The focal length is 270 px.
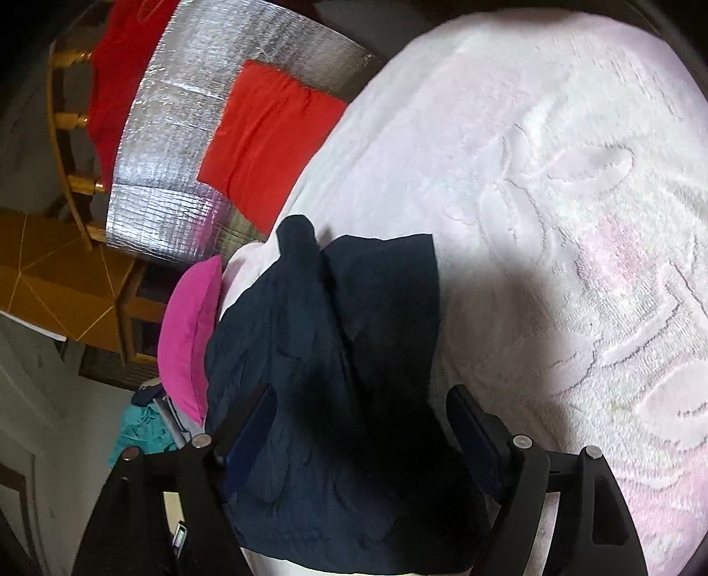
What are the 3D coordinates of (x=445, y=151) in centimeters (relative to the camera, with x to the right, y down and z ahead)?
(7.0, -13.1, 18.6)

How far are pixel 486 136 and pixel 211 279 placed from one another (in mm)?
547

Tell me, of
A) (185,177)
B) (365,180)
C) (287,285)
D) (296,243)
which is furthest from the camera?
(185,177)

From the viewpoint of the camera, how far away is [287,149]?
21.03 inches

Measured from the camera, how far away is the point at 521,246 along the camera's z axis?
128 mm

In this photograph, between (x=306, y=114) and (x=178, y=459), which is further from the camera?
(x=306, y=114)

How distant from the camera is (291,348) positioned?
0.17 meters

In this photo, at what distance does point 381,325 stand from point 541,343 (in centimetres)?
8.8

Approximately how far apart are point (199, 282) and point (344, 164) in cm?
39.3

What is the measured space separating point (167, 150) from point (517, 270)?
961 mm

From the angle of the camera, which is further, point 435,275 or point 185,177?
point 185,177

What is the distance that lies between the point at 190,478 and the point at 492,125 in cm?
25.3

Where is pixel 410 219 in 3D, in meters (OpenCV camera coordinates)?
(0.041, -0.073, 0.204)

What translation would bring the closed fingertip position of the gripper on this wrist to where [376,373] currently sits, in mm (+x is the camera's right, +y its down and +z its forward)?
(8, -4, 13)

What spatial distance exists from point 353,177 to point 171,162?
75.1cm

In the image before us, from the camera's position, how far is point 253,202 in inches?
24.70

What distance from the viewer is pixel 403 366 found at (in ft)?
0.47

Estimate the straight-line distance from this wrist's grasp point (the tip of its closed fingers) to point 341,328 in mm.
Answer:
43

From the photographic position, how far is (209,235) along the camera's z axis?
0.88 metres

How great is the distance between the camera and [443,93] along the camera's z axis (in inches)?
7.83

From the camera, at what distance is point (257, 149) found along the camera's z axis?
562 mm

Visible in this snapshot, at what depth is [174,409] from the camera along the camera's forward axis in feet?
2.37

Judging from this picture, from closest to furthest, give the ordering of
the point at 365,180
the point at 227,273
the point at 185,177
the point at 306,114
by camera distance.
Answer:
the point at 365,180
the point at 306,114
the point at 227,273
the point at 185,177

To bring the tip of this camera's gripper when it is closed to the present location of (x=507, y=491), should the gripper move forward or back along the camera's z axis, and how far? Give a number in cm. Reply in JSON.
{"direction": "back", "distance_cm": 7.2}

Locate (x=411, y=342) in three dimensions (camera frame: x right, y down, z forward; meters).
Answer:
(0.029, 0.017, 0.148)

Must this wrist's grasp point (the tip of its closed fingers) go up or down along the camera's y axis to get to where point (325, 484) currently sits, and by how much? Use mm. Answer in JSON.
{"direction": "down", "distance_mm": 54}

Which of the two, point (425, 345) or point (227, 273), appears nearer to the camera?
point (425, 345)
